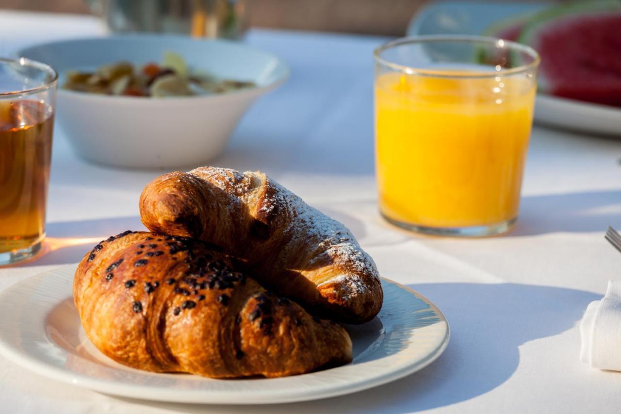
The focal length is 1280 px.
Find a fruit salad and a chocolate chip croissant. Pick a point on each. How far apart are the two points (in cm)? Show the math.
Fruit salad: pixel (151, 79), depth ≈ 84.3 cm
Chocolate chip croissant: pixel (194, 313), depth ≈ 51.9 cm
Gap across the image ≈ 13.9 cm
Depth gap = 84.3 - 51.9 = 32.4 cm
Straight-line distance = √(gap across the image² + depth gap²) = √(13.9² + 32.4²) = 35.3 cm
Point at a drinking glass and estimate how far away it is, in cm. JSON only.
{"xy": [452, 132], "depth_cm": 71.7}
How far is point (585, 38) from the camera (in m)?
1.060
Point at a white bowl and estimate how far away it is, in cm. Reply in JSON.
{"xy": [155, 117], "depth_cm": 79.2}
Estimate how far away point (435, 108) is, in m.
0.715
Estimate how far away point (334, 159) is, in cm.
86.8
